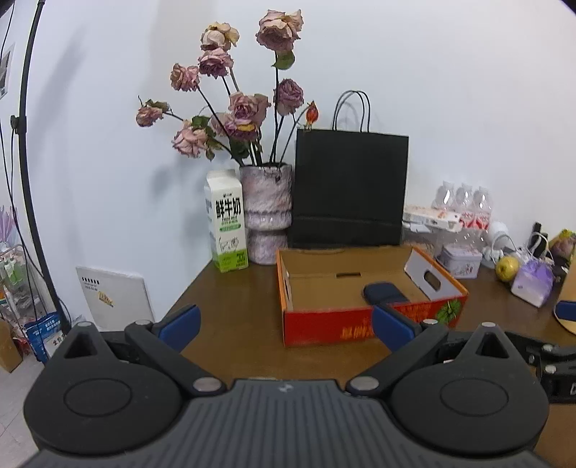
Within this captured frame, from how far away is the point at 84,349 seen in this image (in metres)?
0.071

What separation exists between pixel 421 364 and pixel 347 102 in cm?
66.5

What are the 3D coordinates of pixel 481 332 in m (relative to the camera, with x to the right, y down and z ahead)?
(0.072, 0.034, 0.076)

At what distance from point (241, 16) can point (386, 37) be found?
1.295ft

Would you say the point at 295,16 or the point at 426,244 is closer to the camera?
the point at 295,16

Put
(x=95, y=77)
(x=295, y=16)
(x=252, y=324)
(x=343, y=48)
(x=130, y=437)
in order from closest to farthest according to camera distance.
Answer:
(x=130, y=437) < (x=295, y=16) < (x=252, y=324) < (x=343, y=48) < (x=95, y=77)

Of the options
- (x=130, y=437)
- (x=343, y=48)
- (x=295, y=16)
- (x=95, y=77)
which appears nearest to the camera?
(x=130, y=437)

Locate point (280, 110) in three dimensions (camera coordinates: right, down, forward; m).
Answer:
(-0.011, -0.248, 0.473)

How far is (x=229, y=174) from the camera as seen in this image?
1.923 ft

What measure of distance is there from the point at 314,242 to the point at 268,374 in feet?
1.140

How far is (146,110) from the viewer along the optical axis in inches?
18.79

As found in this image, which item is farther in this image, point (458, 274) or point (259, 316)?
point (458, 274)

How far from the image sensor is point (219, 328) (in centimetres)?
43.1

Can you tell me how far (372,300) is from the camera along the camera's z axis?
473 mm

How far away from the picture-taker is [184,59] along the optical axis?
602mm

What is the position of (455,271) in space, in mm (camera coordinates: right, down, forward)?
(418, 79, 566)

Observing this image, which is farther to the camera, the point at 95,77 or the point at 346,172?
the point at 95,77

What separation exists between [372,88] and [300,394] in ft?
2.302

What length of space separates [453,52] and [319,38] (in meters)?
0.376

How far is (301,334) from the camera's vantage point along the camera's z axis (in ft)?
1.239

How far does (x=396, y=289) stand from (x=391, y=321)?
420mm

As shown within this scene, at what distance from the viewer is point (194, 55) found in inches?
23.42

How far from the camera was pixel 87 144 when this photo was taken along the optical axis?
0.728 metres
